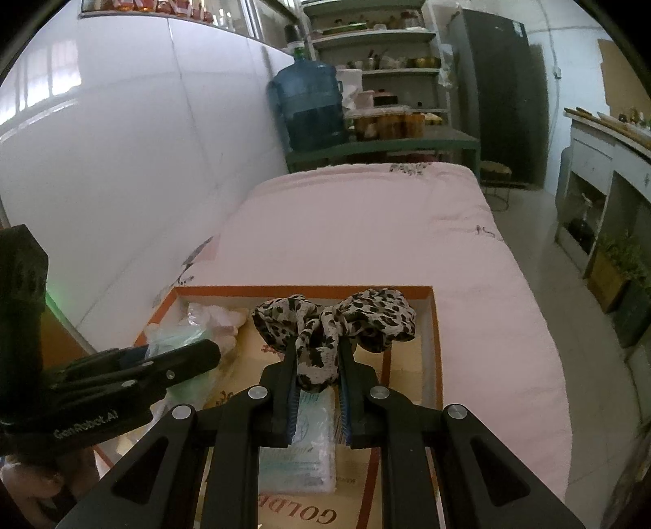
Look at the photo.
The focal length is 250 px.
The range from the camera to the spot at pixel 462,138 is 78.3 cm.
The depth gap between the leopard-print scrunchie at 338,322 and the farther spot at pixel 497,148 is 125.8 cm.
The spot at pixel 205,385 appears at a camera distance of 14.7 cm.
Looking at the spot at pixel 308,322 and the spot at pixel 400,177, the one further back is the spot at pixel 400,177.
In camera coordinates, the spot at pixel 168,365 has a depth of 11.0 cm.
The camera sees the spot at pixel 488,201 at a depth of 140.1 cm.
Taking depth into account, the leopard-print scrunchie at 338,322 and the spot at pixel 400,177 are 44.7 cm apart.
